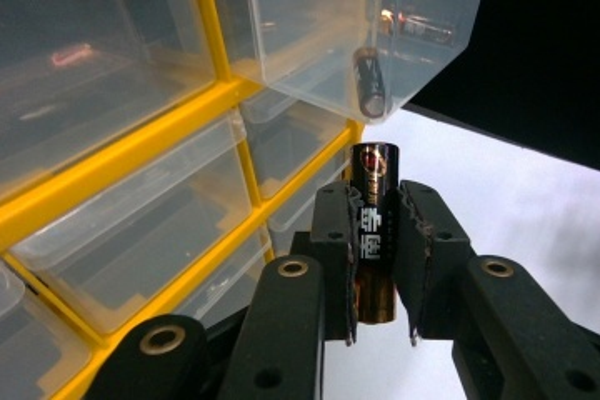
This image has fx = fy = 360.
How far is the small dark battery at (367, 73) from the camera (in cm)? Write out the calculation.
Real size ≈ 3.1 cm
Edge pixels: (364, 47), (374, 118)
Apparent size = √((374 − 364)² + (118 − 47)²) = 72 px
Distance from the camera = focal length × real size ÷ apparent size = 360 × 3.1 ÷ 72 = 15.5 cm
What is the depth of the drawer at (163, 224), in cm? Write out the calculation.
Real size ≈ 11.1 cm
Edge pixels: (55, 293), (242, 176)
Apparent size = √((242 − 55)² + (293 − 176)²) = 221 px
Distance from the camera = focal length × real size ÷ apparent size = 360 × 11.1 ÷ 221 = 18.1 cm
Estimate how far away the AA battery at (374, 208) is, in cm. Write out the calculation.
Real size ≈ 4.4 cm
Edge pixels: (374, 144), (374, 322)
Apparent size = 322 − 144 = 178 px
Distance from the camera = focal length × real size ÷ apparent size = 360 × 4.4 ÷ 178 = 8.9 cm
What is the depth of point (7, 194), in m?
0.13
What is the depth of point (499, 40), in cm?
115.4
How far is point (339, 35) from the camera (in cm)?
14.8
